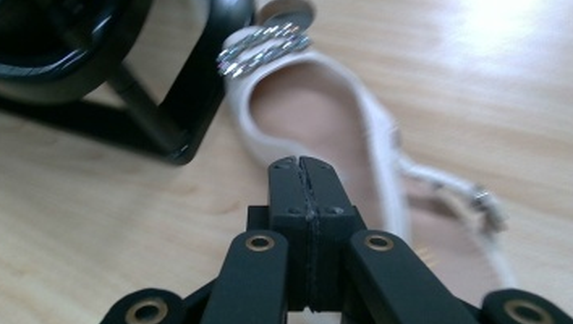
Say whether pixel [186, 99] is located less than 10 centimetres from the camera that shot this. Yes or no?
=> No.
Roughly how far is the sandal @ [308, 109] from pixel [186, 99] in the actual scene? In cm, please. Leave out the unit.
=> 9.1
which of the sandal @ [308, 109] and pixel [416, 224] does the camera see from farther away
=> sandal @ [308, 109]
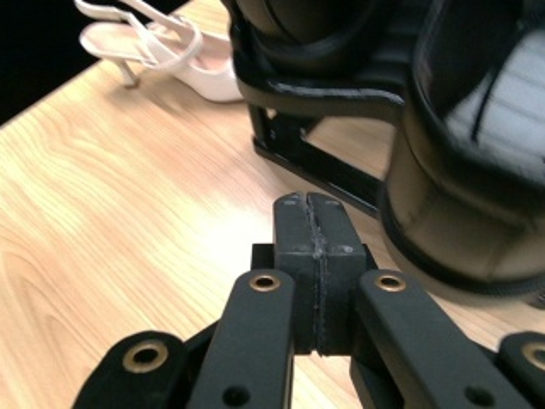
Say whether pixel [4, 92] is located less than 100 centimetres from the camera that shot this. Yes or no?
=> Yes.
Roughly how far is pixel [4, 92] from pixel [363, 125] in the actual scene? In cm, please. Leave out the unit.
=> 50.9
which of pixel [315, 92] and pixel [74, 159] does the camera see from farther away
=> pixel [74, 159]
